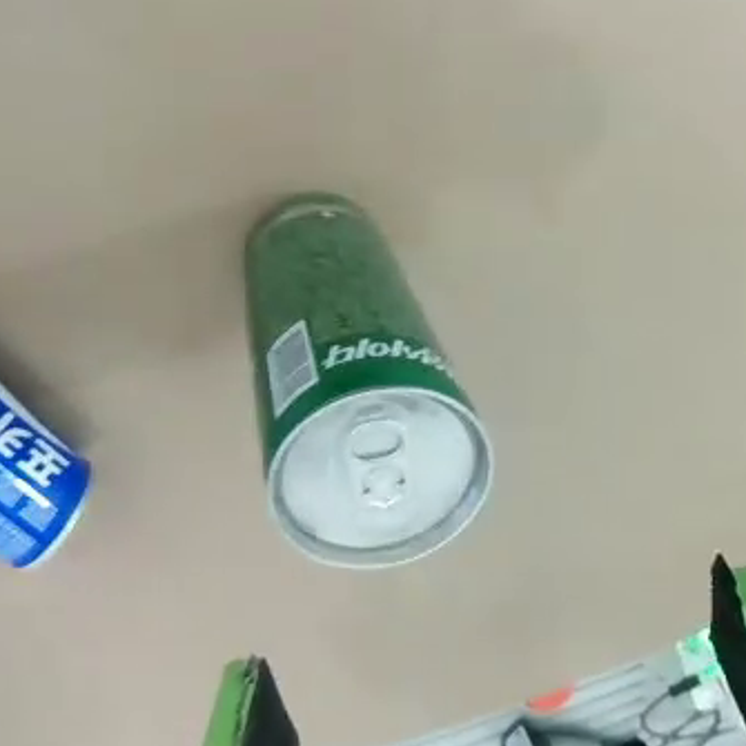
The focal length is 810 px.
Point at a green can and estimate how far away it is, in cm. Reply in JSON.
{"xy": [359, 390], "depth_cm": 16.8}
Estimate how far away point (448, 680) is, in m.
0.456
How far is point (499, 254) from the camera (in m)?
0.303
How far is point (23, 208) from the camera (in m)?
0.242
